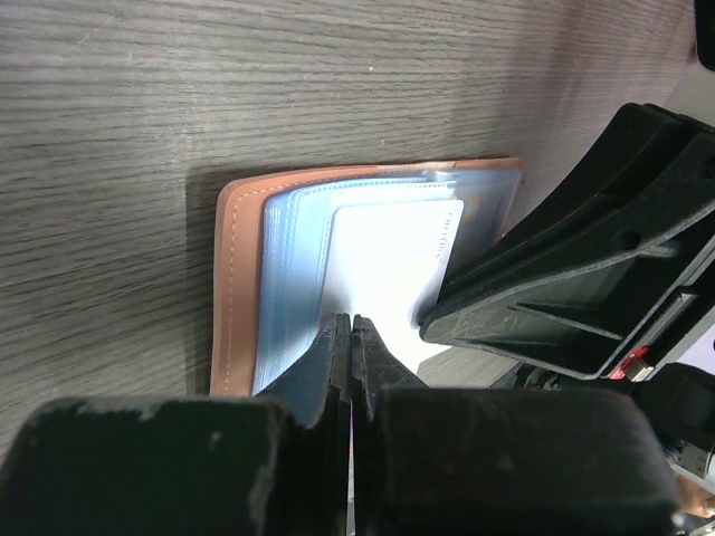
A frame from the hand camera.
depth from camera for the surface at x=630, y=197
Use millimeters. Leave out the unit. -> 169
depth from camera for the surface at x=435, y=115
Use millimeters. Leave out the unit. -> 154
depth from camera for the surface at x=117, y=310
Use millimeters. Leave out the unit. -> 102
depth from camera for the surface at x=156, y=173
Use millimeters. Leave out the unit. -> 95
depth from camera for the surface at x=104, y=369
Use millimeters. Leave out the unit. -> 106
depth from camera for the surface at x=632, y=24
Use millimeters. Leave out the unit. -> 240
